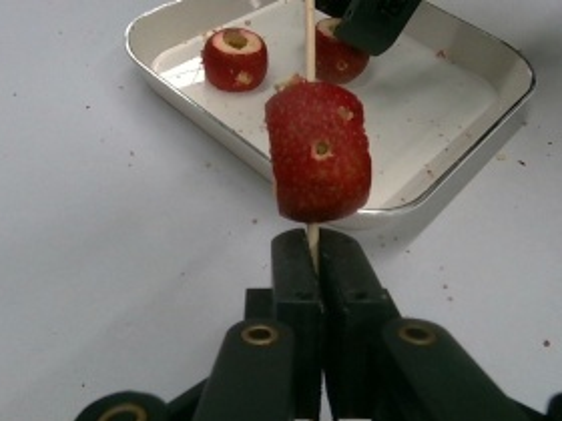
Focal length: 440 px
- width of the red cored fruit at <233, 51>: 3cm
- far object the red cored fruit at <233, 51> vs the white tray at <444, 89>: The white tray
